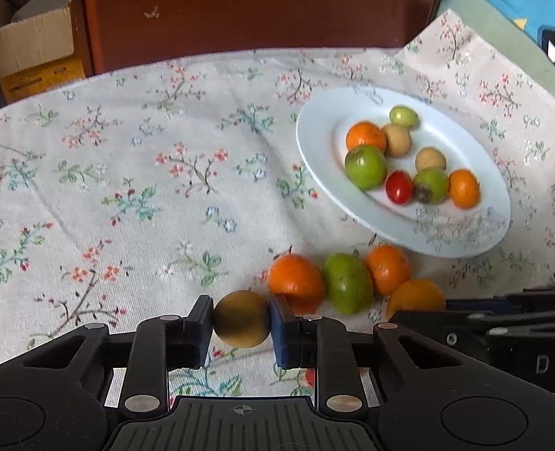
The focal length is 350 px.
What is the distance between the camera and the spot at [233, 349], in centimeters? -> 16.7 centimeters
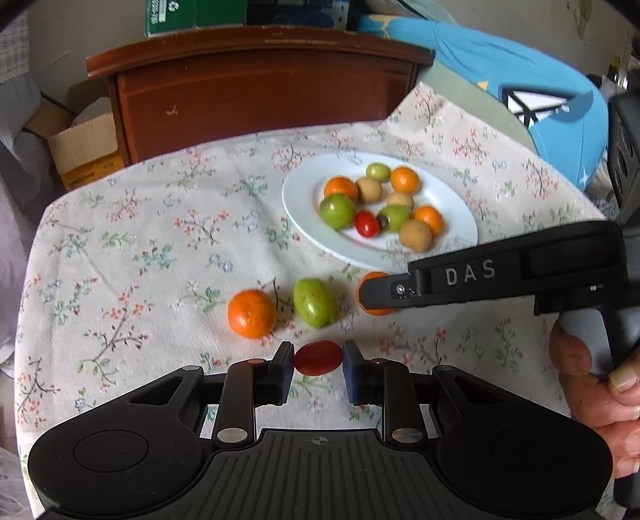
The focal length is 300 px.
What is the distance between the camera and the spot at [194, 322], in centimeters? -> 19.2 centimeters
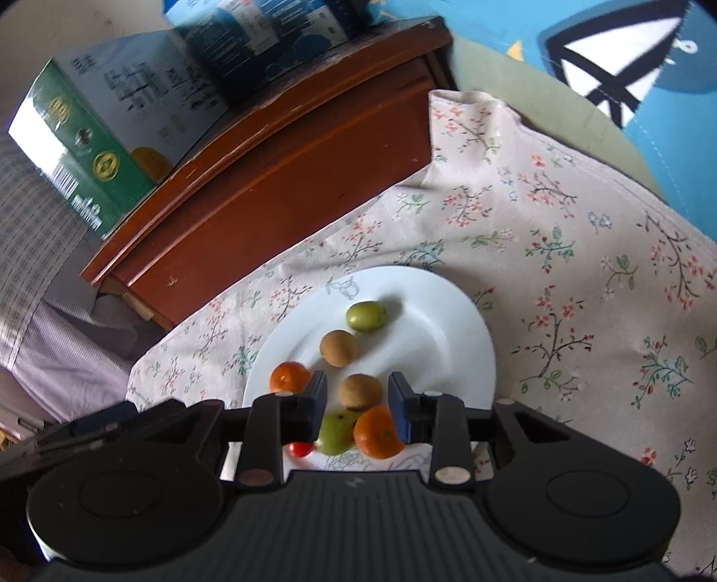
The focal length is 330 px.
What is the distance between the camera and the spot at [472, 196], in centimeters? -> 29.7 centimeters
